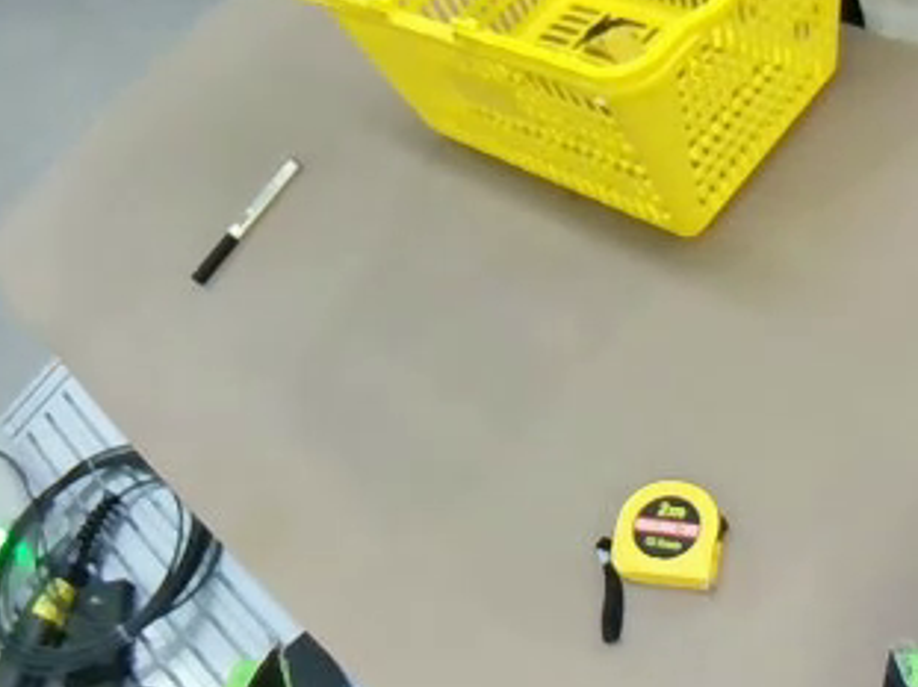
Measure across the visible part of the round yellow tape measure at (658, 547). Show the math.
Real size ~ 7.4 cm
Opposite edges: (606, 577), (719, 513)
Apparent size = sqrt((719 - 606)**2 + (577 - 513)**2) = 130 px
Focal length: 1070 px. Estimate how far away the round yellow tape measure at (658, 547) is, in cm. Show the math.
Distance = focal length * real size / apparent size = 1070 * 7.4 / 130 = 60.9 cm
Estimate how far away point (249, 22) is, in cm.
109.0
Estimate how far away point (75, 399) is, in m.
1.04
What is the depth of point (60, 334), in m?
0.89
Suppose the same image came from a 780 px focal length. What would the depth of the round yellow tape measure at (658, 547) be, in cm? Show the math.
Distance = focal length * real size / apparent size = 780 * 7.4 / 130 = 44.4 cm
